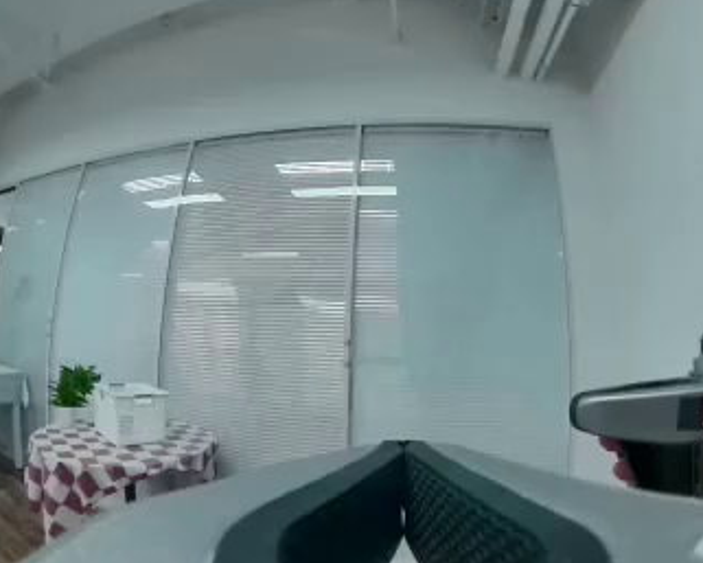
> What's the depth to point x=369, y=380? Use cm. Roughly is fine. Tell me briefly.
Roughly 157 cm.
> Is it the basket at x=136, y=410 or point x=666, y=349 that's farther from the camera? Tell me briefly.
The basket at x=136, y=410 is the more distant one.
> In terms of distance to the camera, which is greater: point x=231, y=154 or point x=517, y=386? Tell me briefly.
Point x=231, y=154, I'd say.
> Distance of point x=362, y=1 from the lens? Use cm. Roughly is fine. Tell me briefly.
I'd estimate 204 cm.
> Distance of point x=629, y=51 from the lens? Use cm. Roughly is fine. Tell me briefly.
Estimated at 110 cm.
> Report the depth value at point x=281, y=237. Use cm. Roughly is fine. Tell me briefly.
Estimated at 180 cm.
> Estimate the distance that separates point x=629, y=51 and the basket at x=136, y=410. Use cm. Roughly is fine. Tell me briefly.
Roughly 283 cm.
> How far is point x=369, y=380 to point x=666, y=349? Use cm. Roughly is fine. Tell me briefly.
It's about 133 cm.
